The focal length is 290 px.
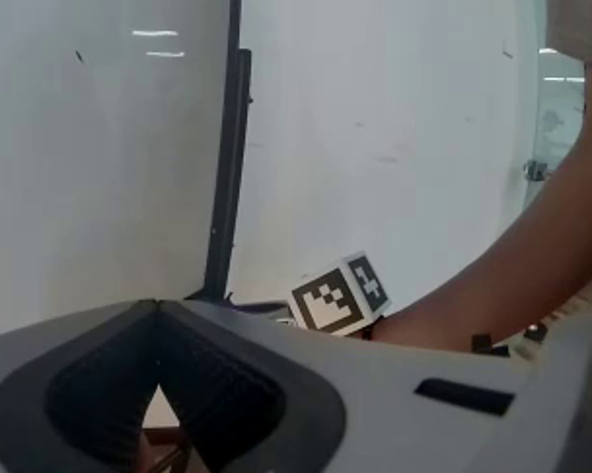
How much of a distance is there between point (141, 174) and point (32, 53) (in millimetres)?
145

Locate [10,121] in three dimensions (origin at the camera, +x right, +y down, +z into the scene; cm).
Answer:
(-17.3, -6.5, 11.3)

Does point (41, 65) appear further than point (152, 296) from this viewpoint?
No

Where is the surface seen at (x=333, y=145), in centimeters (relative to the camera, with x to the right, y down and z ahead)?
(9.9, -21.5, 72.7)

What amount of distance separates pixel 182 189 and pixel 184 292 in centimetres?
14.8

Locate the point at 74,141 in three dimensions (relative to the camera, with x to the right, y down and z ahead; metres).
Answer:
(-0.157, -0.065, 0.164)

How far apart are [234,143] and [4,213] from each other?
0.271 m

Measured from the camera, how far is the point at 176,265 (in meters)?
0.338

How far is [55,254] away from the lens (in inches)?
7.23

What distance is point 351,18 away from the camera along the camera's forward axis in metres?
0.614

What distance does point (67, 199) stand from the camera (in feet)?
0.577

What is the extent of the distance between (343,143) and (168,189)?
54.8cm

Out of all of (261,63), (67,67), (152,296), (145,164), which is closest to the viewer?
(67,67)

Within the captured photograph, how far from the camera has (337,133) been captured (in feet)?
2.356

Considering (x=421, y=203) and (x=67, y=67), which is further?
(x=421, y=203)

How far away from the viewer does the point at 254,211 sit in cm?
72.9

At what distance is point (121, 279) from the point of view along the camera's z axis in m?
0.264

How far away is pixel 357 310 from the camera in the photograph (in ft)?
0.970

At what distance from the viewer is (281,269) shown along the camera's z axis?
0.829 m

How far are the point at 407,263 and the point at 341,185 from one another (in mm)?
363

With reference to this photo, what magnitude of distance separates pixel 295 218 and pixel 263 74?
361 mm

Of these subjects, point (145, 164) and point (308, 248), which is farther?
point (308, 248)

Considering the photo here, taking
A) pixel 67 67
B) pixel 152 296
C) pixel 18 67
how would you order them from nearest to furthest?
pixel 18 67
pixel 67 67
pixel 152 296
